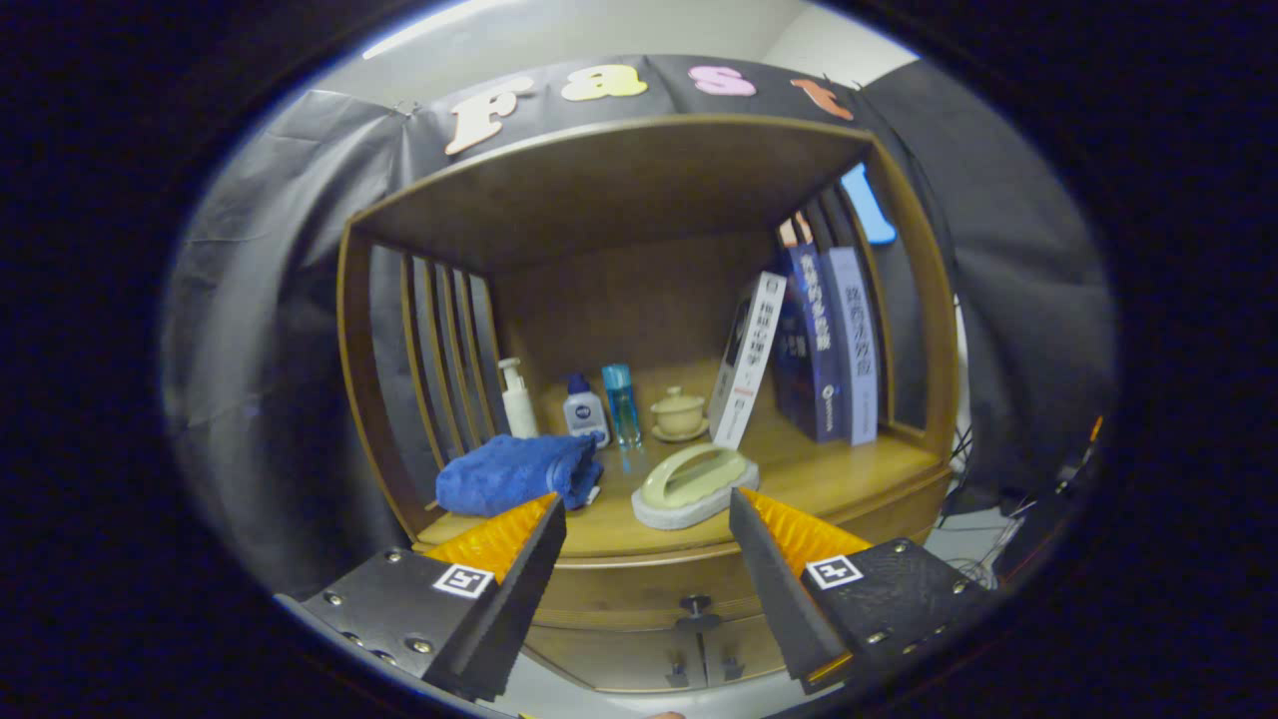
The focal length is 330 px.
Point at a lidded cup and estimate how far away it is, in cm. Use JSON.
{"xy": [679, 412], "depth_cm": 44.4}
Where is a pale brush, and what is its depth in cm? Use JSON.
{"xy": [696, 483], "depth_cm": 26.8}
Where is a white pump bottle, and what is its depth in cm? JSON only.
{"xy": [517, 398], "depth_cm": 46.2}
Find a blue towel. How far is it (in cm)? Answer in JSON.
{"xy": [514, 471], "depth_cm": 28.4}
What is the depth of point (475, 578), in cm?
6.1
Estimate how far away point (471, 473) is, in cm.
28.5
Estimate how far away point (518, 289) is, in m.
0.536
